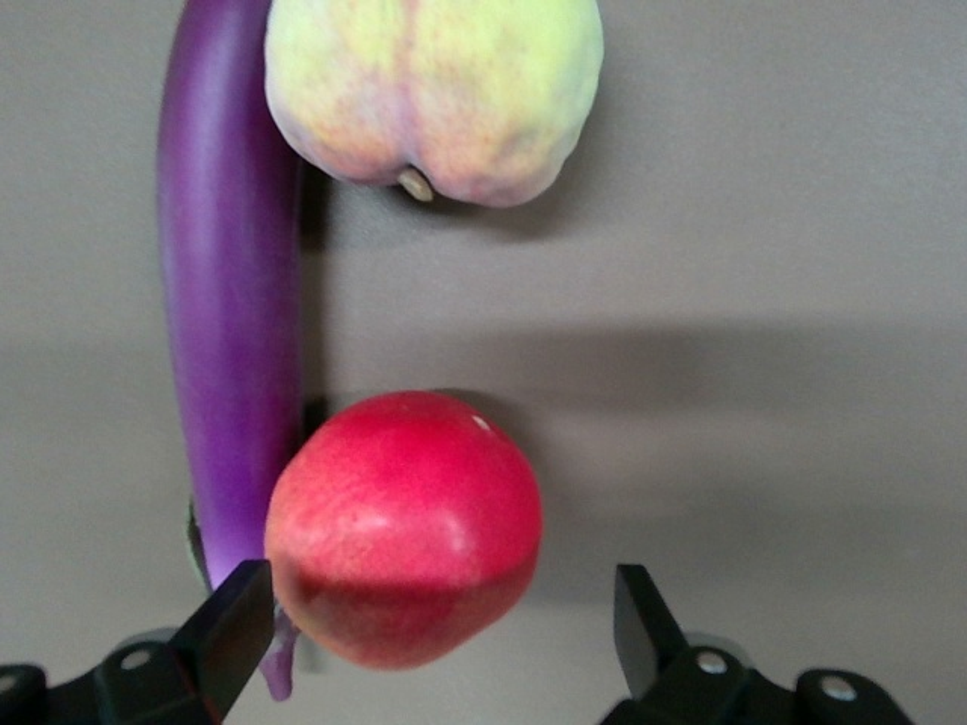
Tell me the gap between the fingertips and the peach at pixel column 434, row 91. Use centimetres. Digits only.
12.4
Left or right of the claw is the red apple-like fruit at pixel column 404, row 520?
left
How much should the claw move across and up or down to aim at the eggplant at pixel column 228, row 302, in centimetres?
left 6.4 / up 7.7
Given the gripper's current pointing direction, how far ahead of the fingertips is the eggplant at pixel column 228, row 302, in centimetres? Digits only.
1.4
